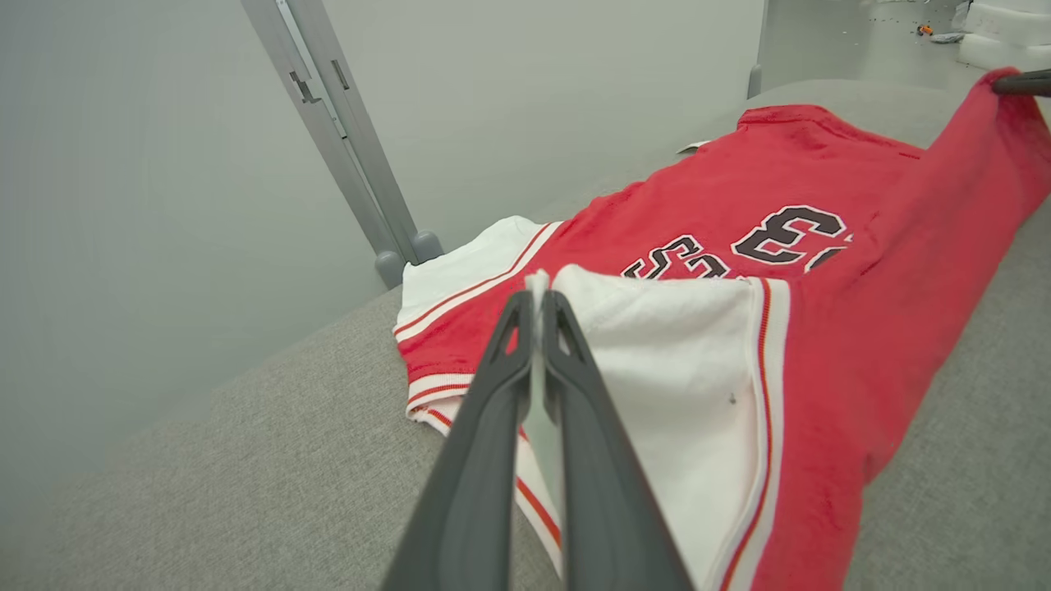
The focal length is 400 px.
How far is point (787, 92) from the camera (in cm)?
51.4
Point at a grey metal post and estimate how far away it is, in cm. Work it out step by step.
Position in the image: (339, 152)
Edge pixels: (315, 145), (369, 118)
Size in the image = sqrt((369 - 315)**2 + (145 - 118)**2) = 60 px
Physical size ~ 7.8 cm
Depth = focal length * physical size / size in the image = 400 * 7.8 / 60 = 52.0 cm
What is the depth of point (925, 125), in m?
0.368
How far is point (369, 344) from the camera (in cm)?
28.4
